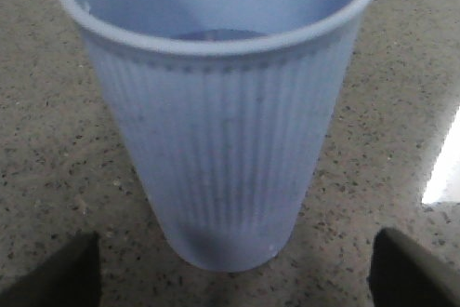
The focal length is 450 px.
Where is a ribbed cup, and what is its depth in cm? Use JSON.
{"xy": [220, 103], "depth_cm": 10.2}
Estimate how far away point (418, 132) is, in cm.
23.7
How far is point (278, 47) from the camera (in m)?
0.096
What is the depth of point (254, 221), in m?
0.145
